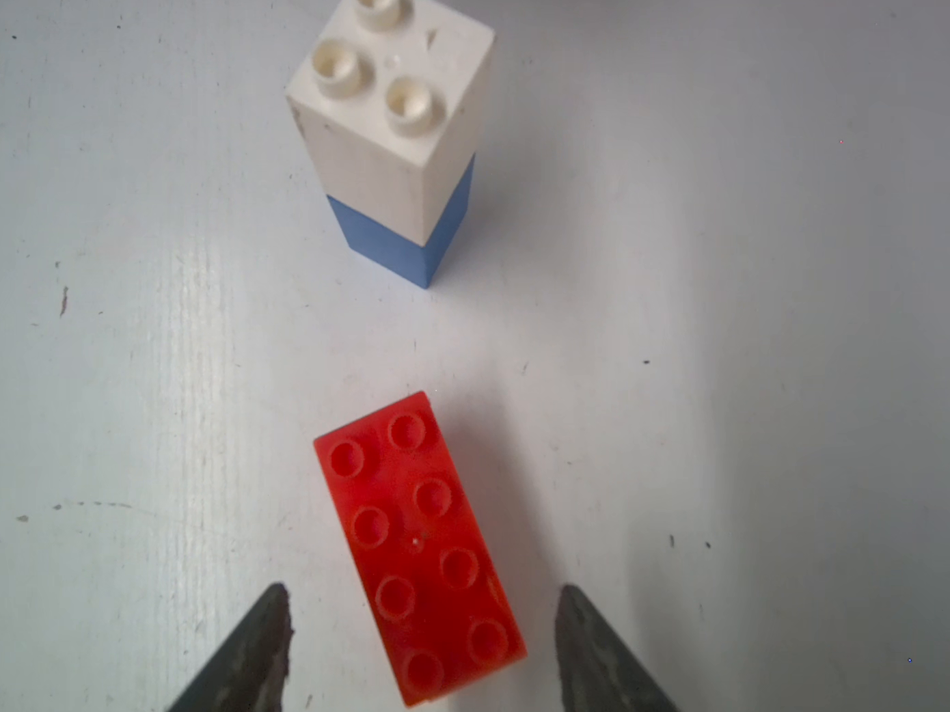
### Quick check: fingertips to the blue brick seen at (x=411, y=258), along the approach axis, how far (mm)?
72

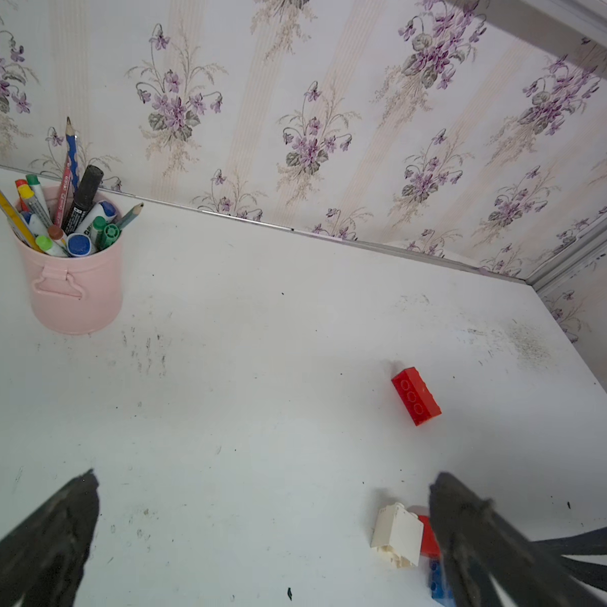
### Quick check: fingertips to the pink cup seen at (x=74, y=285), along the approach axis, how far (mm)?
220

